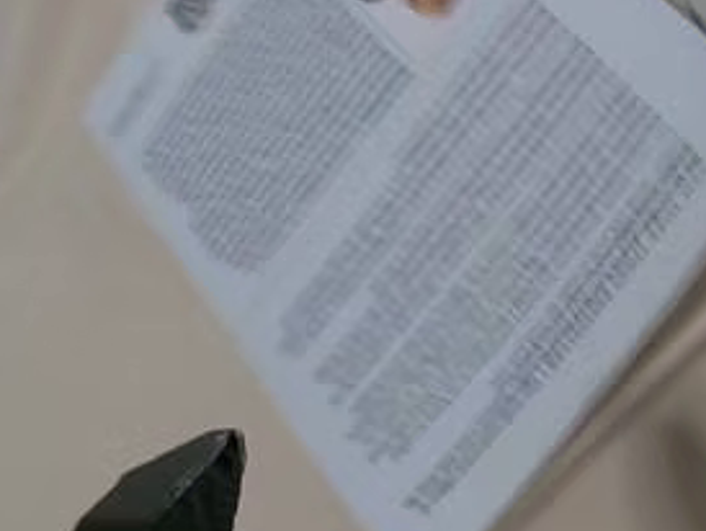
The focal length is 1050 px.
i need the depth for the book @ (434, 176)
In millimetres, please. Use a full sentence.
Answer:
The book @ (434, 176) sits 236 millimetres from the camera.
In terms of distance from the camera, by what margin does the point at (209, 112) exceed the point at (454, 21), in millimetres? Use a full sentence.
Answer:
With the point at (454, 21) set to zero depth, the point at (209, 112) sits at 49 millimetres.
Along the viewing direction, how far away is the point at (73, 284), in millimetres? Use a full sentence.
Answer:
Relative to the camera, the point at (73, 284) sits at a depth of 310 millimetres.
